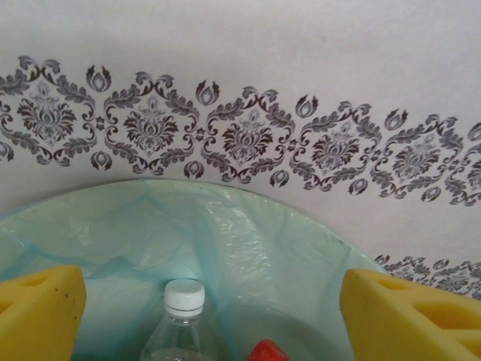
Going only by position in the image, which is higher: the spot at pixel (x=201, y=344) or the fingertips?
The fingertips
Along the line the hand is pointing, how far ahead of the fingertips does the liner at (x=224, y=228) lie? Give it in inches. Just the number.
4.5
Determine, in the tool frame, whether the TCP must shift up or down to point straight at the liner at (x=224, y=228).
down
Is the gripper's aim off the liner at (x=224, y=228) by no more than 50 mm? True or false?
False
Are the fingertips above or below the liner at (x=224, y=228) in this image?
Below
